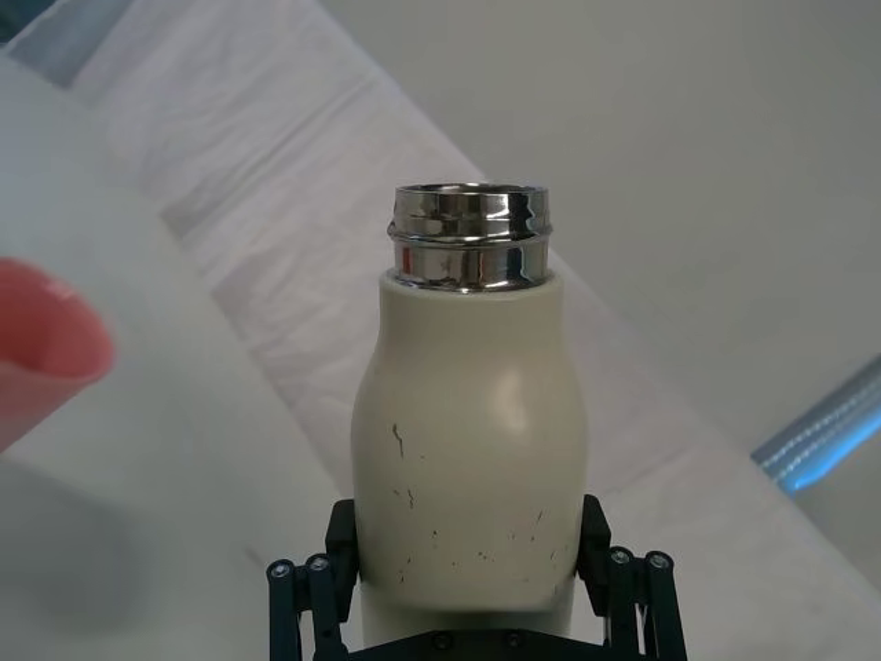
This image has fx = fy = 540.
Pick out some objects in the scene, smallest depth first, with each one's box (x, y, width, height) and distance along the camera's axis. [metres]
pink cup: [0, 259, 114, 193], 0.231 m
white cloth: [73, 0, 808, 661], 0.663 m
white cloth: [4, 0, 128, 87], 0.763 m

